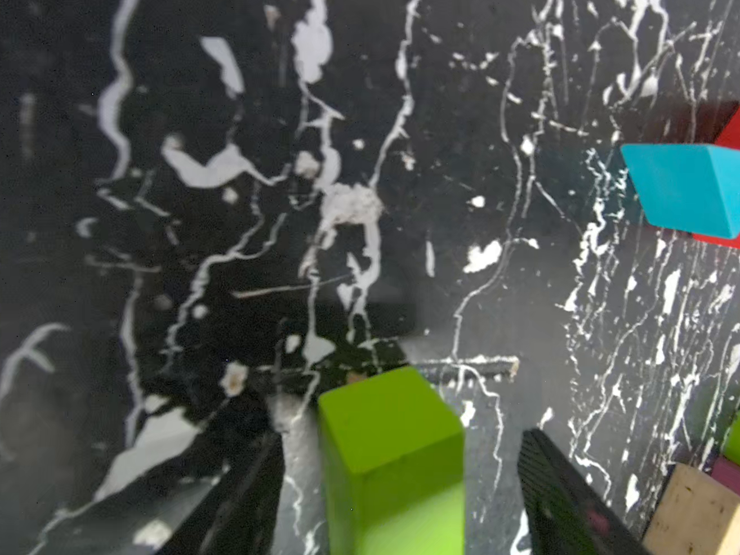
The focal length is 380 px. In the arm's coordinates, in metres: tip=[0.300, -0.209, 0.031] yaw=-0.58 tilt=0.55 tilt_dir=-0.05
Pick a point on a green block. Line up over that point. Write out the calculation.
Green block: at (389, 468)
Where the gripper would land: (403, 452)
Gap right in the image: about -0.009 m
Gap up in the image: about 0.007 m (measured in the arm's xy plane; from this camera angle, the point appears below the landing spot)
Image right, in the arm's axes = (cos(yaw), sin(yaw)) = (cos(-0.58), sin(-0.58)) = (0.836, -0.548)
Image up, in the arm's axes = (-sin(yaw), cos(yaw)) = (0.548, 0.836)
Move = gap right * image right + gap up * image up = -0.009 * (0.836, -0.548) + 0.007 * (0.548, 0.836) = (-0.004, 0.011) m
New position = tip + move = (0.300, -0.209) + (-0.004, 0.011) = (0.296, -0.198) m
Distance to move = sqrt((-0.004)^2 + 0.011^2) = 0.012 m
Lined up before moving (within 0.02 m)? 0.012 < 0.02, so yes
